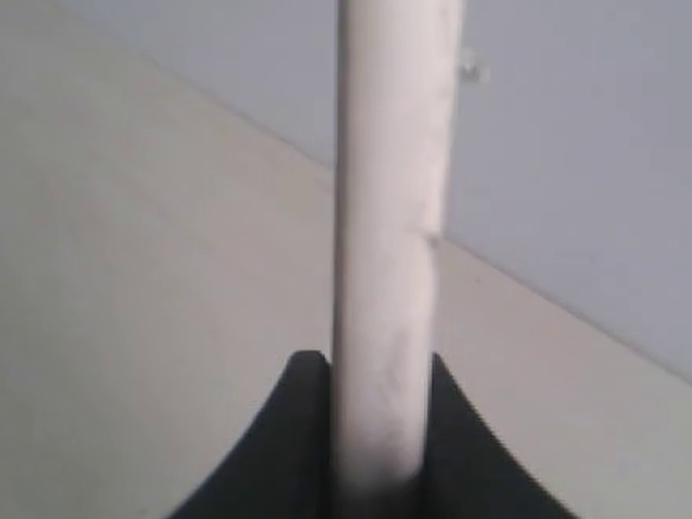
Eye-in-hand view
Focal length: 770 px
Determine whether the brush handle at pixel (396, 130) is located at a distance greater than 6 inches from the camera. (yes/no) No
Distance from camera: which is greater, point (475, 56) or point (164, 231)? Point (164, 231)
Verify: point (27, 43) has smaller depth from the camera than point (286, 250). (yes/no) No
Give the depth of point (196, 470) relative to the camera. 15.7 inches
